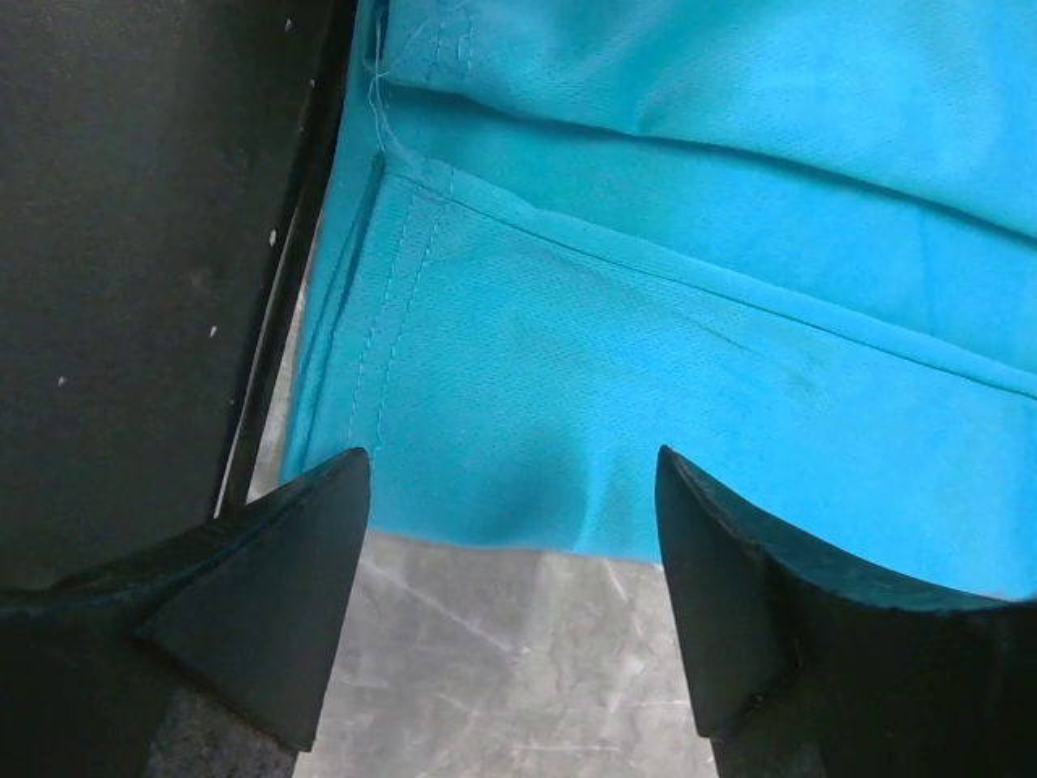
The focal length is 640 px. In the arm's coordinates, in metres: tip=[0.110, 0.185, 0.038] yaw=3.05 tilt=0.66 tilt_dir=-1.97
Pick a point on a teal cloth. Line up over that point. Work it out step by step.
Teal cloth: pixel (729, 234)
Going straight down, the gripper lands at: (491, 431)
Offset right in the picture ≈ 0.069 m
Offset up in the picture ≈ 0.051 m
Picture right, in the arm's axes = (cos(yaw), sin(yaw)) = (cos(3.05), sin(3.05)) = (-0.996, 0.091)
Picture up, in the arm's axes = (-sin(yaw), cos(yaw)) = (-0.091, -0.996)
Move = offset right × picture right + offset up × picture up = 0.069 × (-0.996, 0.091) + 0.051 × (-0.091, -0.996) = (-0.073, -0.045) m
New position = tip + move = (0.110, 0.185) + (-0.073, -0.045) = (0.037, 0.140) m
Length of the move = √((-0.073)² + (-0.045)²) = 0.086 m
Lined up already (within 0.02 m)? 0.086 ≥ 0.02, so no
